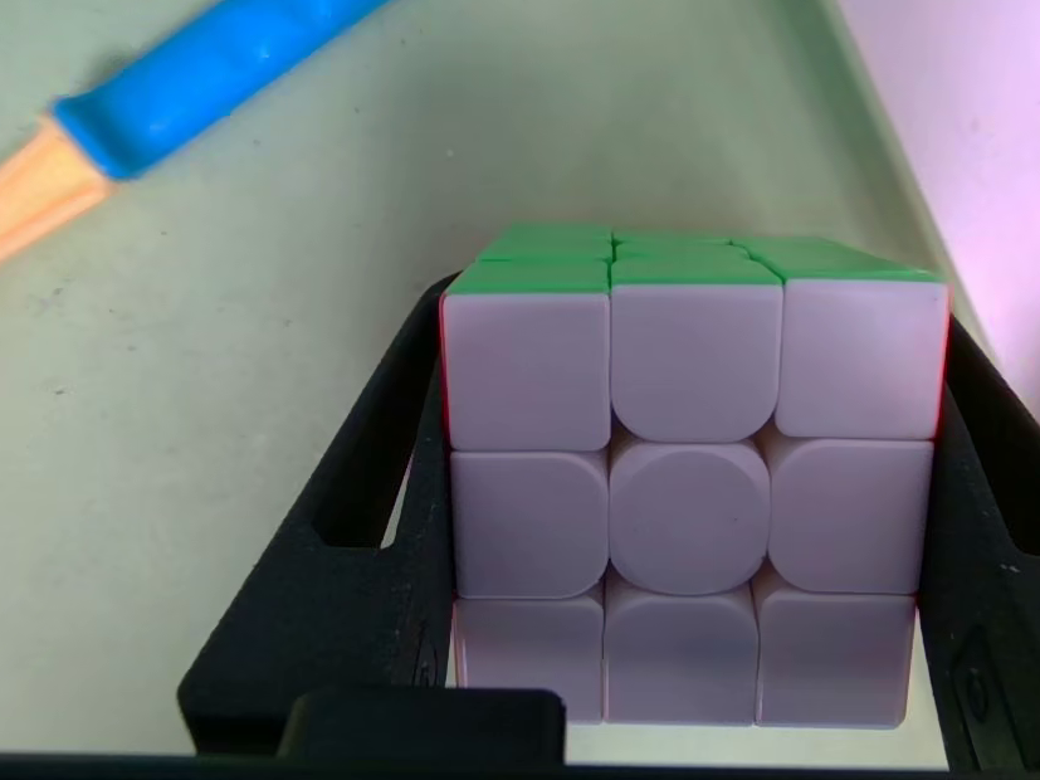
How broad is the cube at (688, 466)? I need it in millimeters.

Somewhere near 20 millimeters.

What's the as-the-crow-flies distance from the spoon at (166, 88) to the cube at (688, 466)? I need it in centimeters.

Somewhere around 10.2 centimeters.

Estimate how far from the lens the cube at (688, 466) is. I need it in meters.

I'd say 0.101 meters.

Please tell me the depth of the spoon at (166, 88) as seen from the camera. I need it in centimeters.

About 13.0 centimeters.

